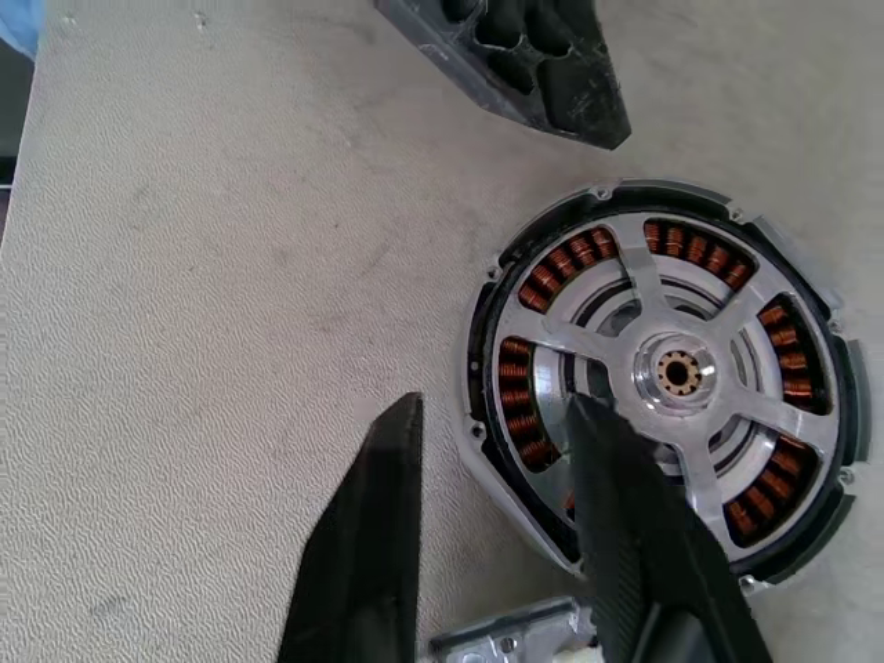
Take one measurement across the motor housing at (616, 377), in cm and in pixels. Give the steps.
Physical span ≈ 8.6 cm
Edge pixels: (461, 365), (867, 398)
Apparent span = √((867 − 461)² + (398 − 365)²) = 407 px
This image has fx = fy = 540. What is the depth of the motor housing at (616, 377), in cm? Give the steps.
Depth = focal length × physical span / apparent span = 540 × 8.6 / 407 = 11.4 cm
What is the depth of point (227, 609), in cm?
11.9
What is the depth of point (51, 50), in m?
0.16
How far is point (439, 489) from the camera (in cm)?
12.7
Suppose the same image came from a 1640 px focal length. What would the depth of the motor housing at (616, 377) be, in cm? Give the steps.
Depth = focal length × physical span / apparent span = 1640 × 8.6 / 407 = 34.7 cm
